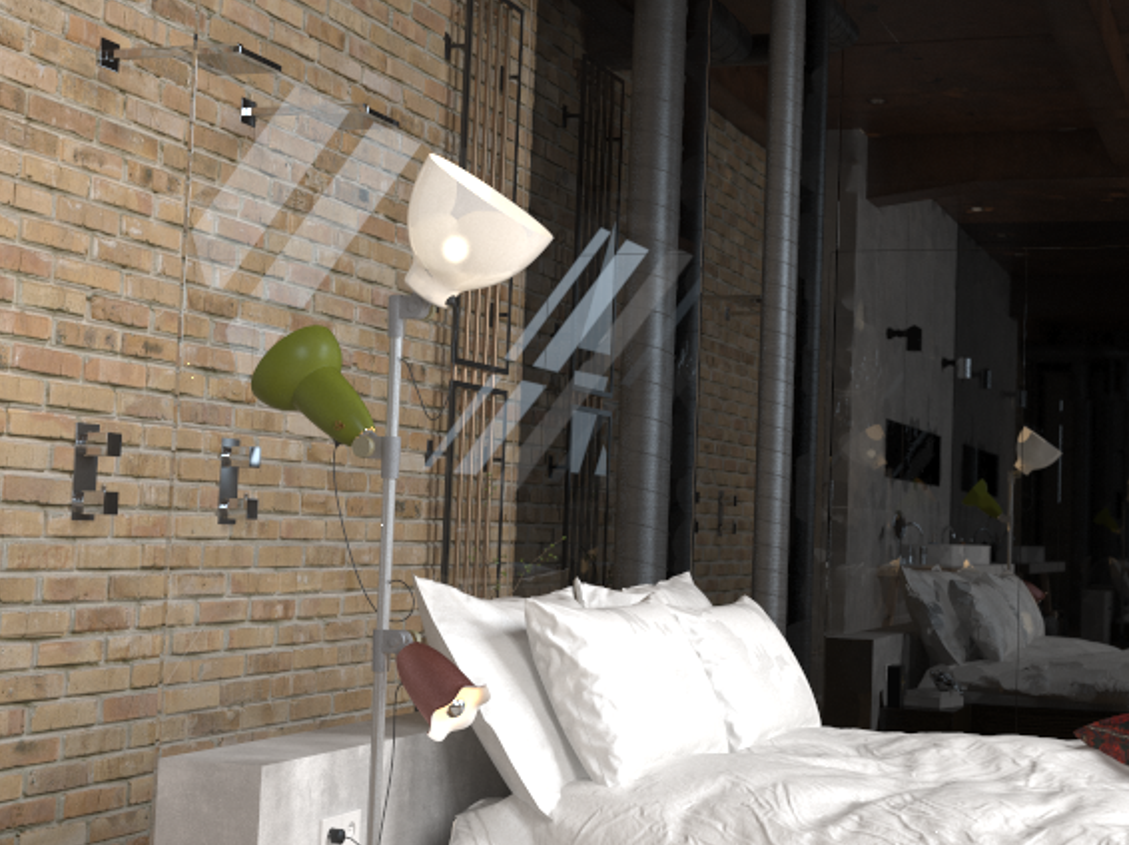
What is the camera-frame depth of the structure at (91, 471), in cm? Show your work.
Opposite edges: (95, 422), (90, 520)
Actual size parallel to the image plane ≈ 24.9 cm
Size in the image = sqrt((95 - 90)^2 + (520 - 422)^2) = 98 px
Focal length ≈ 1770 px
Depth = focal length * actual size / size in the image = 1770 * 24.9 / 98 = 449.7 cm
